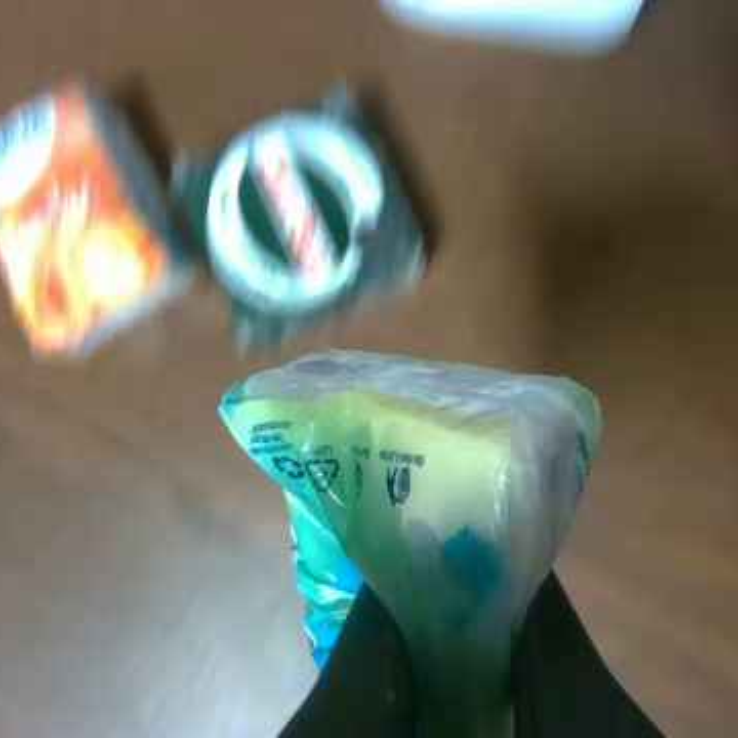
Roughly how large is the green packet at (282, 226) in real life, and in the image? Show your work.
Physical size ≈ 6.6 cm
Edges: (210, 257), (399, 177)
Size in pixels = √((399 − 210)² + (257 − 177)²) = 205 px
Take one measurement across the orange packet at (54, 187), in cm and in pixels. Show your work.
Physical size ≈ 7.7 cm
Edges: (13, 112), (128, 322)
Size in pixels = √((128 − 13)² + (322 − 112)²) = 239 px
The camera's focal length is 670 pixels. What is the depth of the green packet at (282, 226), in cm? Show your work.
Distance = focal length × physical size / size in pixels = 670 × 6.6 / 205 = 21.6 cm
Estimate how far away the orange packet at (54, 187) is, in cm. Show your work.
Distance = focal length × physical size / size in pixels = 670 × 7.7 / 239 = 21.6 cm
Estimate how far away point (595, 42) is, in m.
0.234
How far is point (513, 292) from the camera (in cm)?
23.0
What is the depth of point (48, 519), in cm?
23.2
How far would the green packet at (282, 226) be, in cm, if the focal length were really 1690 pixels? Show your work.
Distance = focal length × physical size / size in pixels = 1690 × 6.6 / 205 = 54.4 cm
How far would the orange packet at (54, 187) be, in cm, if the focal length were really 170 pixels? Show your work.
Distance = focal length × physical size / size in pixels = 170 × 7.7 / 239 = 5.5 cm
